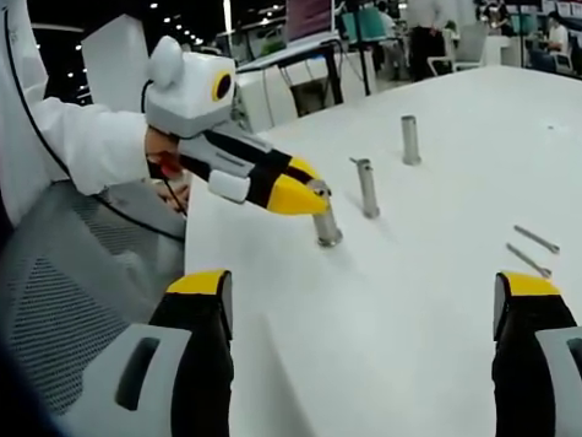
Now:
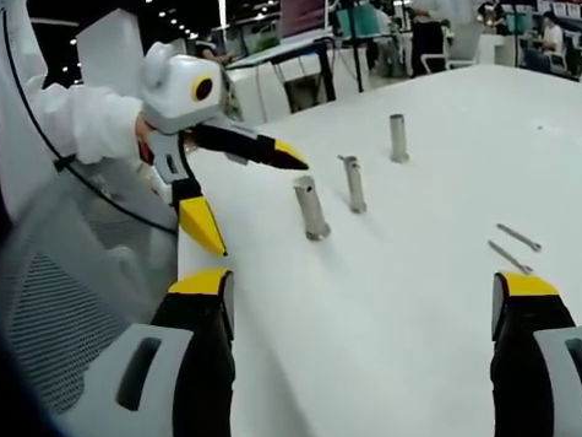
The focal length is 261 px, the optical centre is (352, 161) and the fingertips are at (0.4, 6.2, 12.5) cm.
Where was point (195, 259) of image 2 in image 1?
[200, 264]
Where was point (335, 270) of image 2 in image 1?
[346, 275]
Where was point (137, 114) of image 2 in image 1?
[146, 129]
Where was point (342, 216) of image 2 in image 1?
[354, 220]
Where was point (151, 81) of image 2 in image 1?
[163, 81]
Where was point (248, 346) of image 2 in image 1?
[252, 349]
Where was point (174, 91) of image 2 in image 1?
[192, 89]
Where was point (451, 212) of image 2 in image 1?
[465, 215]
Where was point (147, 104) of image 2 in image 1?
[159, 109]
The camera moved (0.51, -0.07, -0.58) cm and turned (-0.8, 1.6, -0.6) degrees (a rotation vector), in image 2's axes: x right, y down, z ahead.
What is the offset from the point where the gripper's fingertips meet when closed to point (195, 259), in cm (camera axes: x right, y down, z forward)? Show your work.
In image 1: (200, 264)
Lens distortion: too large to triangulate
Depth by eye ≈ 23.6 cm
Right of the camera ≈ -17.4 cm
Down from the camera ≈ 10.9 cm
Offset = (right, down, depth) − fingertips = (-17.4, 10.9, 23.6) − (0.4, 6.2, 12.5) = (-17.8, 4.7, 11.1) cm
Is that point where the fingertips would close? no
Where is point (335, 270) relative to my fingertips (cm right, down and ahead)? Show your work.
In image 1: (346, 275)
Lens distortion: small
Corrected for the turn = (346, 275) rotated by (0.8, -1.6, 0.6) degrees = (338, 271)
Disparity in x = 338 − 335 = 3 px, too small to triangulate
Depth by eye ≈ 21.2 cm
Right of the camera ≈ -1.5 cm
Down from the camera ≈ 9.5 cm
Offset = (right, down, depth) − fingertips = (-1.5, 9.5, 21.2) − (0.4, 6.2, 12.5) = (-1.9, 3.3, 8.7) cm
Is that point where the fingertips would close? no
